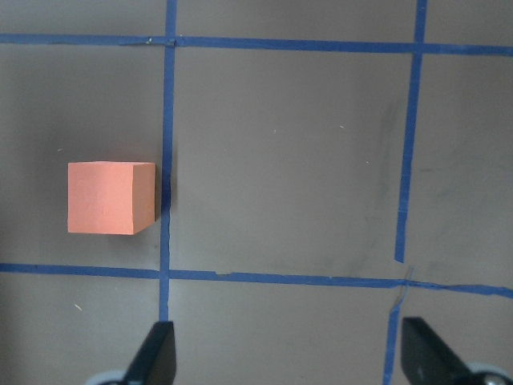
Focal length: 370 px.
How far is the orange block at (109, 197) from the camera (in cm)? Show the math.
True size ≈ 7.9 cm
Endpoints: (68, 197), (154, 197)
Size in the image = 154 - 68 = 86 px
Depth = focal length * true size / size in the image = 370 * 7.9 / 86 = 34.0 cm
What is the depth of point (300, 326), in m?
0.40
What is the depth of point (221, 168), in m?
0.39
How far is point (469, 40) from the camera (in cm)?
36.3
